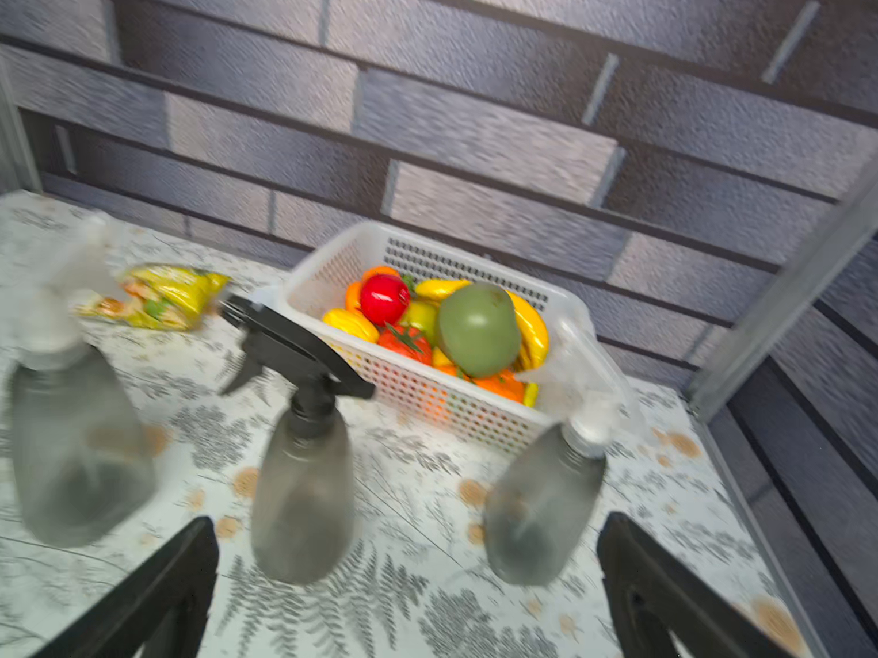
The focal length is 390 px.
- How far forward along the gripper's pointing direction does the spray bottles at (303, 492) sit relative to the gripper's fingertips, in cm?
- 11.2 cm
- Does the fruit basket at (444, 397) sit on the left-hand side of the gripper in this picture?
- No
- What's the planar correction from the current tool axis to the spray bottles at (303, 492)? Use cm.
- Left 6.7 cm / down 11.8 cm
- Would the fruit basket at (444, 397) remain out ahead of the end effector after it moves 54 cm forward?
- No
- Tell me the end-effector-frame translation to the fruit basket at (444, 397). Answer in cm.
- Right 3.8 cm / down 15.8 cm / forward 25.6 cm
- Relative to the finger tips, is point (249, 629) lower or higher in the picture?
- Lower
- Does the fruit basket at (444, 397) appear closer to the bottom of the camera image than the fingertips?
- No
